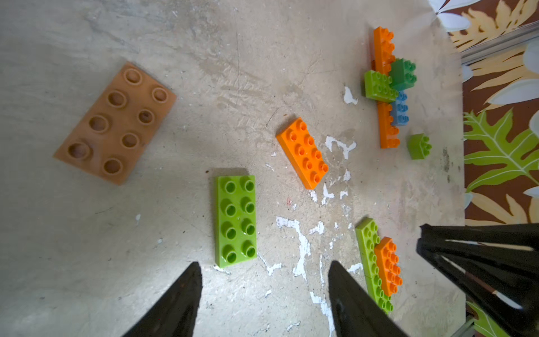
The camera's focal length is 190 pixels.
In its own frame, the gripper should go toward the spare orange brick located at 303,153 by 36 millimetres right and 15 millimetres up.
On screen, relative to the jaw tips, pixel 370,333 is lower.
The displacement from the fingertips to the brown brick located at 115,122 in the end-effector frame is 87 millimetres left, 59 millimetres up and 46 millimetres forward.
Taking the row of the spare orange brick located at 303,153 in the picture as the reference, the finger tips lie below it.
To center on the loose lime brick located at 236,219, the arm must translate left.
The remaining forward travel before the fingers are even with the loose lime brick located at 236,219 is 51 millimetres.
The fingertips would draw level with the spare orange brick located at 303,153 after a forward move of 105 millimetres.
